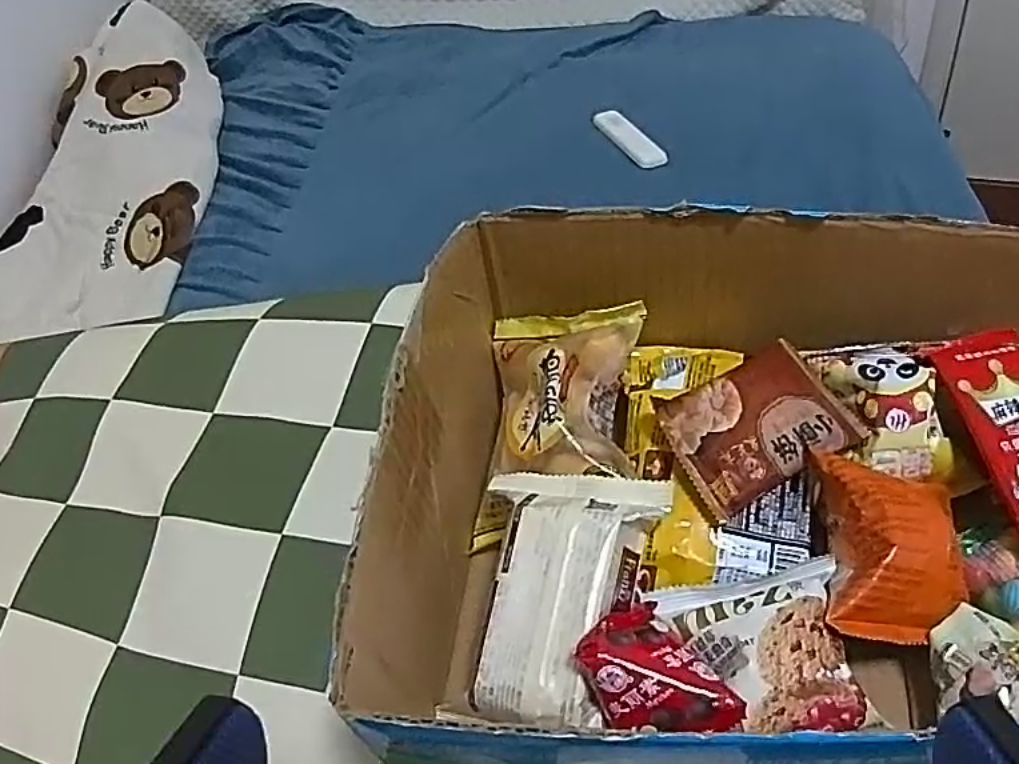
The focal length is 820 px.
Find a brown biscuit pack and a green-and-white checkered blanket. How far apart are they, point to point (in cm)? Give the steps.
Brown biscuit pack: at (759, 436), depth ≈ 35.4 cm
Green-and-white checkered blanket: at (84, 572), depth ≈ 38.1 cm
Offset across the image ≈ 35.7 cm
Depth offset = 38.1 - 35.4 = 2.7 cm
Distance = sqrt(offset across the image^2 + depth offset^2) = sqrt(35.7^2 + 2.7^2) = 35.8 cm
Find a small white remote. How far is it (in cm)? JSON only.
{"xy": [630, 136], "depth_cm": 119.4}
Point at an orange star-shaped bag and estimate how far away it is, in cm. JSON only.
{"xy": [888, 551], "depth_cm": 30.8}
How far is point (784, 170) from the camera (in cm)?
113.5
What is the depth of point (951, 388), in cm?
35.8
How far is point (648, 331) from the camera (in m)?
0.421
